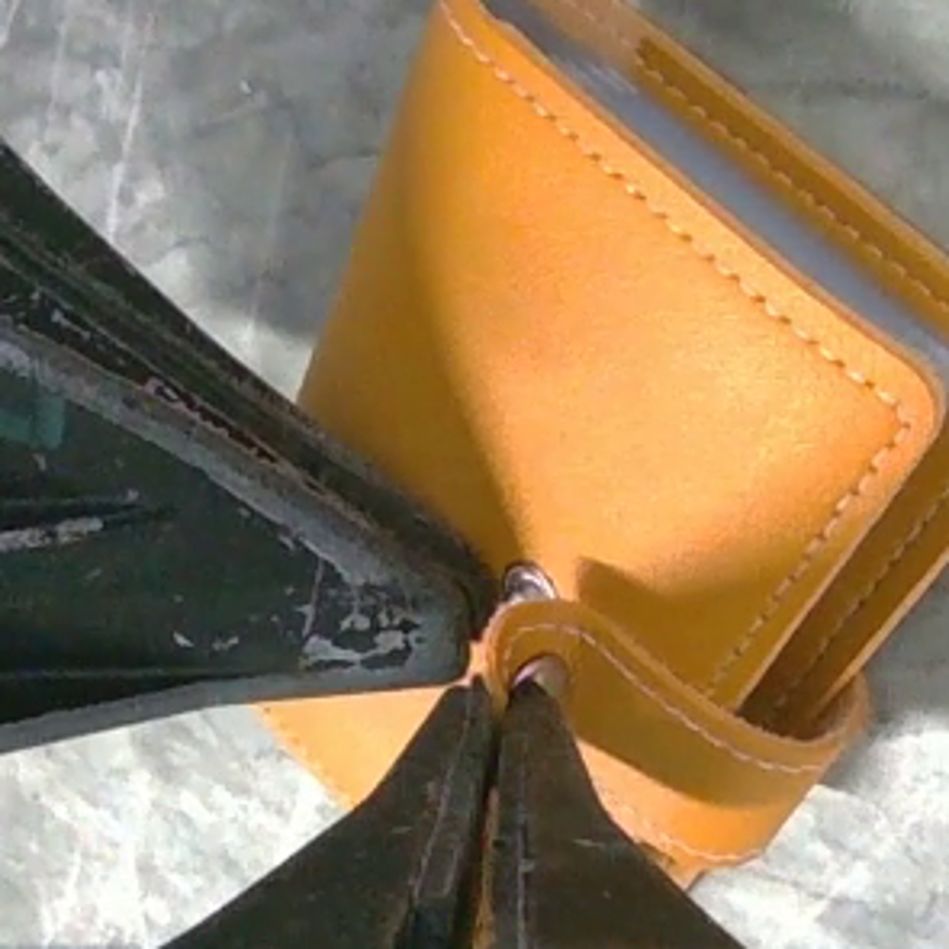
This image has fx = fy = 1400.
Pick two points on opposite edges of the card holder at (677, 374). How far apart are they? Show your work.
Actual size ≈ 7.1 cm
Edges: (365, 212), (890, 627)
Apparent size = √((890 − 365)² + (627 − 212)²) = 669 px
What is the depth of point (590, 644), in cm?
14.3
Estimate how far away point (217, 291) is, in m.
0.209
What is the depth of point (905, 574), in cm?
13.7
